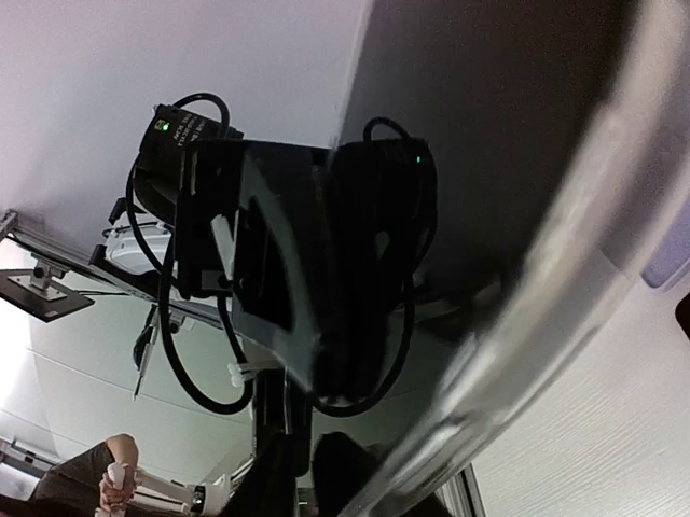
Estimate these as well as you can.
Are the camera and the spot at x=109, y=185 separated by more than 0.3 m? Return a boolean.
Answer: true
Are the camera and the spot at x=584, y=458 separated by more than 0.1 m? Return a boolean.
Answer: true
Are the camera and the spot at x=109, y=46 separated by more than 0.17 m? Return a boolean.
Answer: true
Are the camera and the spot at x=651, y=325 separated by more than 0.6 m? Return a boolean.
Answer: false
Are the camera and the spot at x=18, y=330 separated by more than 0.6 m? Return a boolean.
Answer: true
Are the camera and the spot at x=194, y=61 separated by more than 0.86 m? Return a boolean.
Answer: false
